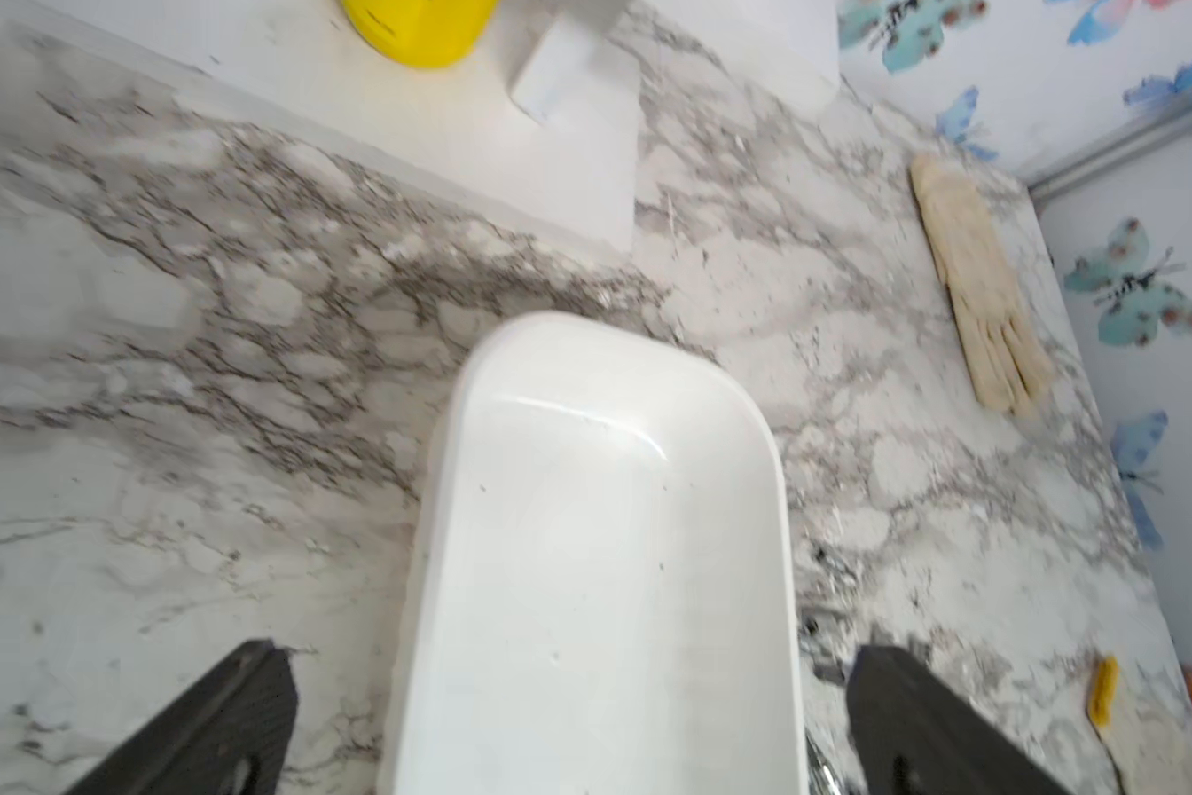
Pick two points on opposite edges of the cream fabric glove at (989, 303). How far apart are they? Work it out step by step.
Physical size ≈ 24.8 cm
Edge pixels: (944, 160), (1024, 414)
Size in pixels = √((1024 - 944)² + (414 - 160)²) = 266 px
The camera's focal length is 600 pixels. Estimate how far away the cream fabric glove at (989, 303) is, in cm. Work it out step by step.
Depth = focal length × physical size / size in pixels = 600 × 24.8 / 266 = 55.9 cm
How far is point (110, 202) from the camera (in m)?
0.232
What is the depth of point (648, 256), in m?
0.373
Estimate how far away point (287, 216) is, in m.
0.266
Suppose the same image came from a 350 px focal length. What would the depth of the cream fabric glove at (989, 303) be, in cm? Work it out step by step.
Depth = focal length × physical size / size in pixels = 350 × 24.8 / 266 = 32.6 cm
